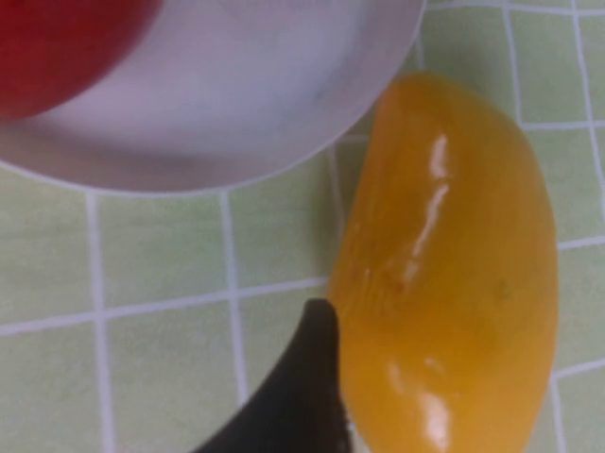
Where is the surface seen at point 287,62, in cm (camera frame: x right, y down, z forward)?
(-0.5, -6.7, 22.0)

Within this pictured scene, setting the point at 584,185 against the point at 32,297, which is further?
the point at 584,185

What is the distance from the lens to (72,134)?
18.7cm

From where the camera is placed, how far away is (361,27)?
0.223 meters

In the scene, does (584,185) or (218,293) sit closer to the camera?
(218,293)

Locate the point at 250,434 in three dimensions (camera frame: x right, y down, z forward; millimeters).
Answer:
(-6, 23, 68)

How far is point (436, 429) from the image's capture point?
0.158m

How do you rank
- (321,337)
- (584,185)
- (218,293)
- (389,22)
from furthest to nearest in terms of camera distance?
(584,185)
(389,22)
(218,293)
(321,337)

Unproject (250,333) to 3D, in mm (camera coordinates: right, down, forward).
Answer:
(-17, 33, 201)

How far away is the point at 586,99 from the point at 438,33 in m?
0.083

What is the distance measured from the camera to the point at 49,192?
0.184m

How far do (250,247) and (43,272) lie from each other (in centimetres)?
6.7

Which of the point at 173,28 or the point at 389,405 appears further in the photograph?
the point at 173,28

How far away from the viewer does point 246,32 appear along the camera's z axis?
215mm

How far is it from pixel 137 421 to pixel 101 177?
3.10 inches

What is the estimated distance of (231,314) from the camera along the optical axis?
0.655 ft

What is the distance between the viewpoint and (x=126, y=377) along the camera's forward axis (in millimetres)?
185

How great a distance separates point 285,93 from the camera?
218mm

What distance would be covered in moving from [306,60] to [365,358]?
121 mm

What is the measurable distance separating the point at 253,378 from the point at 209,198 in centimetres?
6.5

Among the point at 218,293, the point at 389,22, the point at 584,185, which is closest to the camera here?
the point at 218,293

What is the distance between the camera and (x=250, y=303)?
0.665ft

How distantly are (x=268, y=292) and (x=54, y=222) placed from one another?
0.244ft
